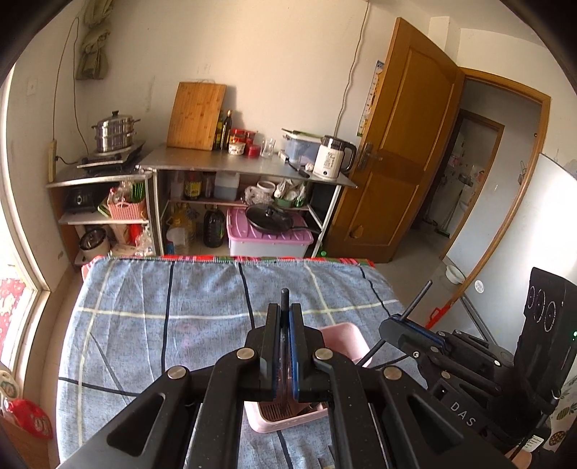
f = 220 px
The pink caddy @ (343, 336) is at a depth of 281 millimetres.
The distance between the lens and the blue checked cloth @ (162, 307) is 372 millimetres.
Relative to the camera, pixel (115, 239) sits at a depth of 1219 millimetres.
